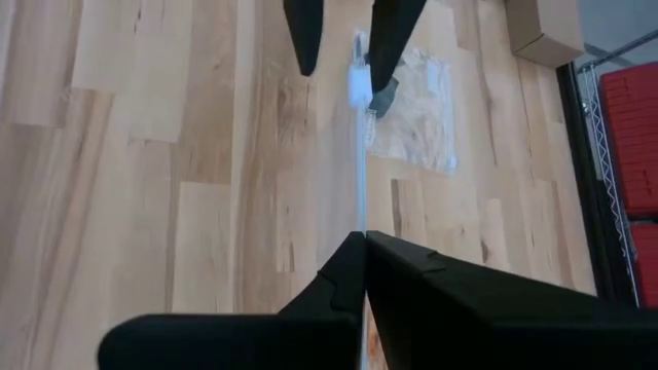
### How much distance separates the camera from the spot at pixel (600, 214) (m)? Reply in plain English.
In camera coordinates, the spot at pixel (600, 214) has a depth of 0.512 m.

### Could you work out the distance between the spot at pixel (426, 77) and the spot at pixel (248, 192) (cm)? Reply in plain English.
The spot at pixel (426, 77) and the spot at pixel (248, 192) sit about 28.2 cm from each other.

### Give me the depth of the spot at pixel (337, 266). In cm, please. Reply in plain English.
The camera is separated from the spot at pixel (337, 266) by 7.7 cm.

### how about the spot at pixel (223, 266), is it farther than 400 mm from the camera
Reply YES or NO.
NO

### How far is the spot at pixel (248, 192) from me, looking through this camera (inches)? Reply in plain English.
From where the picture was taken, the spot at pixel (248, 192) is about 12.3 in away.

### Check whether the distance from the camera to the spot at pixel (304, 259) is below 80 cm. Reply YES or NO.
YES

